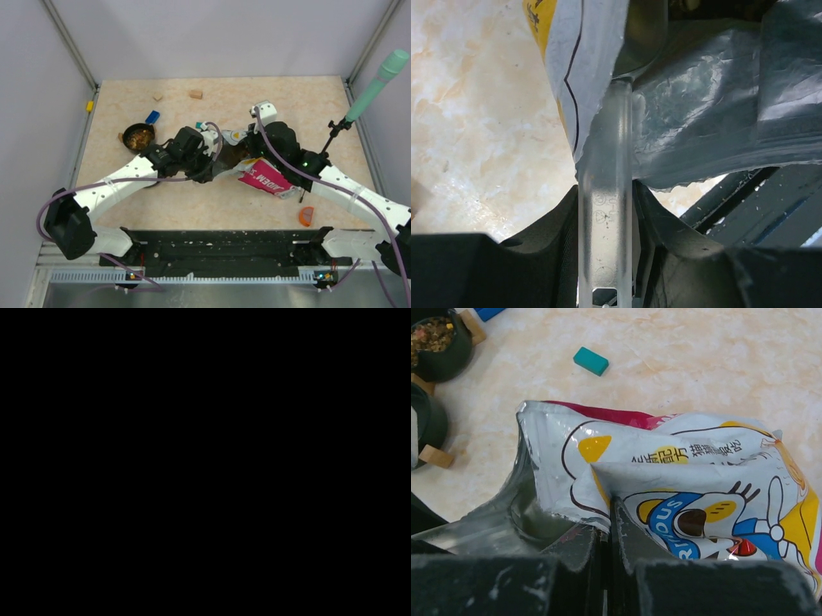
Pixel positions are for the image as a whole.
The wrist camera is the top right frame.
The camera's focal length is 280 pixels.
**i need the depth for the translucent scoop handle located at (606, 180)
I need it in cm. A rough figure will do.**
12

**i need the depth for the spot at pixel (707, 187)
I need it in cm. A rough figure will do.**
31

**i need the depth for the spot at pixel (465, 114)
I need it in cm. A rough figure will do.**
23

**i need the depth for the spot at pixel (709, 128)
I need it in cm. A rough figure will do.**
17

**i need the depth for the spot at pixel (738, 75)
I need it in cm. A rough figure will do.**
17

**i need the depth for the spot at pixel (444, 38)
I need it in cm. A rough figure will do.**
22

